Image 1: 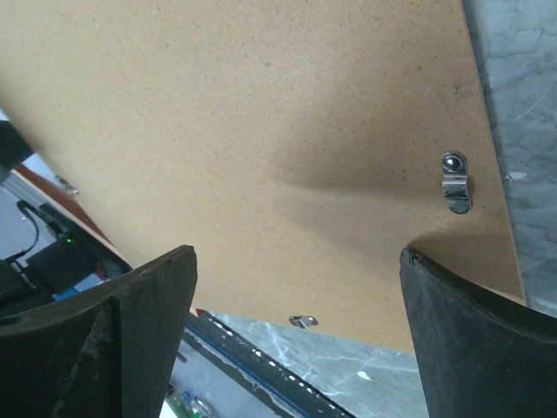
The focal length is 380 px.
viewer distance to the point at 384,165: 5.2 in
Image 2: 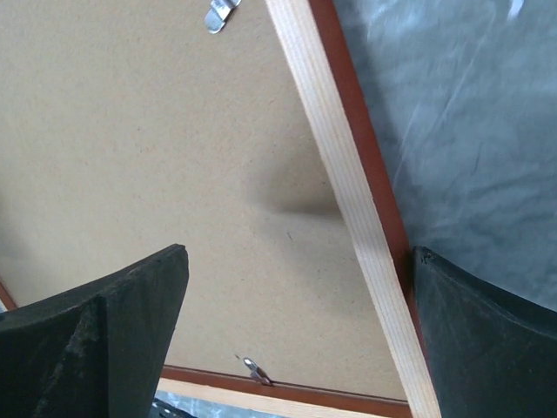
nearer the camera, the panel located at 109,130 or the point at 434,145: the point at 434,145
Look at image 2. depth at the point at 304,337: 7.9 in
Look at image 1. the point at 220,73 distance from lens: 6.1 in
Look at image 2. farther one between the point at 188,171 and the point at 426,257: the point at 188,171
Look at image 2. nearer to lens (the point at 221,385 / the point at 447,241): the point at 447,241
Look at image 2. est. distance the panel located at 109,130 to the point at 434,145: 6.7 in
